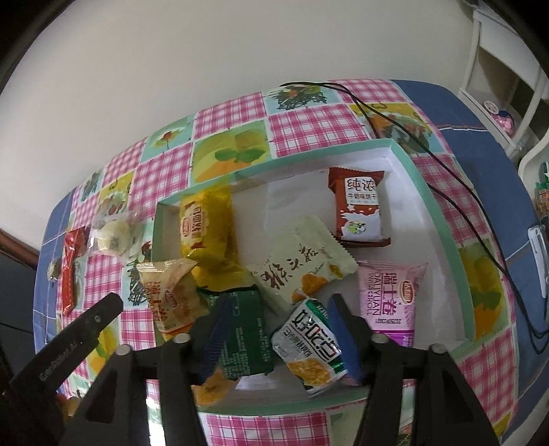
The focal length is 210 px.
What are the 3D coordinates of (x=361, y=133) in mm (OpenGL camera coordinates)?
(109, 140, -234)

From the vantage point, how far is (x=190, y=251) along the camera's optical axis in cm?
16.9

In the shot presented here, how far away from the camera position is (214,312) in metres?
0.097

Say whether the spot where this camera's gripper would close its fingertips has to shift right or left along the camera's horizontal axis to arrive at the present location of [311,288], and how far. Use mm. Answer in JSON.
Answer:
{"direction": "right", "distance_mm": 25}

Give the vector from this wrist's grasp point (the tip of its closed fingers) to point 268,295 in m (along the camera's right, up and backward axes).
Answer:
(-0.009, -0.008, -0.040)

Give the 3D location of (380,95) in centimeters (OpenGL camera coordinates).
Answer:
(17.1, 24.4, -26.0)

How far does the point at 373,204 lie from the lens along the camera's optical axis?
174 mm

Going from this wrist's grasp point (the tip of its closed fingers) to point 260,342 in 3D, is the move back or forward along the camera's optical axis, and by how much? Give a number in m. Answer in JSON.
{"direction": "forward", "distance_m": 0.021}

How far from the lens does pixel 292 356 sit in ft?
0.467

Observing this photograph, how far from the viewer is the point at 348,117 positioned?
0.249 metres

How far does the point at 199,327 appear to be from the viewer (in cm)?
8.4

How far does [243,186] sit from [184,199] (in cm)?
6.8

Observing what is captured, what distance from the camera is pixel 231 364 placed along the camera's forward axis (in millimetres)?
138

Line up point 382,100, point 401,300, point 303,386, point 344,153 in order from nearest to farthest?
point 401,300 < point 303,386 < point 344,153 < point 382,100

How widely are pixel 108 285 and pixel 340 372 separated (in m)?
0.318

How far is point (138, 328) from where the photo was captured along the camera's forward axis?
202mm

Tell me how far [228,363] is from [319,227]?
136 millimetres

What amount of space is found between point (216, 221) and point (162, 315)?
9.8 centimetres

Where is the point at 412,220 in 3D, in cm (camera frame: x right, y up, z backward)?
(13.6, 2.1, -18.2)

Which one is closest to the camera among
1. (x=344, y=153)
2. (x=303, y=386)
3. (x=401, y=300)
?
(x=401, y=300)

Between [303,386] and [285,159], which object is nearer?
[303,386]

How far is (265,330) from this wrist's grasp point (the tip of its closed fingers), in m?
0.051

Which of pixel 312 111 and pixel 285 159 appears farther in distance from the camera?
pixel 312 111

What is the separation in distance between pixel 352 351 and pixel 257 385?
134 mm

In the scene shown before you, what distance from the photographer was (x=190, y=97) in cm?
29.7

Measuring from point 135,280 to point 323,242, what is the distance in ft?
0.777

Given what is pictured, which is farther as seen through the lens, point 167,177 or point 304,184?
point 167,177
